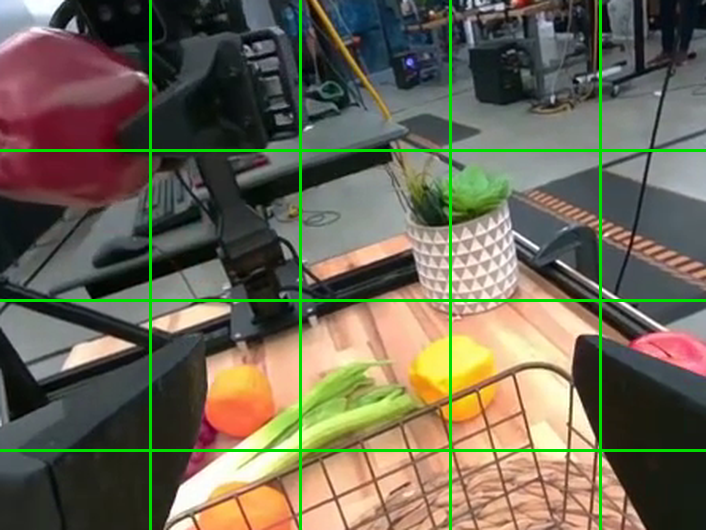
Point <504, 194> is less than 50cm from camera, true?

No.

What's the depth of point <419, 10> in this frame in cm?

539.4cm.

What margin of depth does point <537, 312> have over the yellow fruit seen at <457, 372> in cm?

14.3cm.

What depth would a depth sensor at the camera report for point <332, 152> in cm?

102.3cm.

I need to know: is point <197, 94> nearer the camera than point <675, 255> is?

Yes.

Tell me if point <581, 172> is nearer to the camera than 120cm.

No.

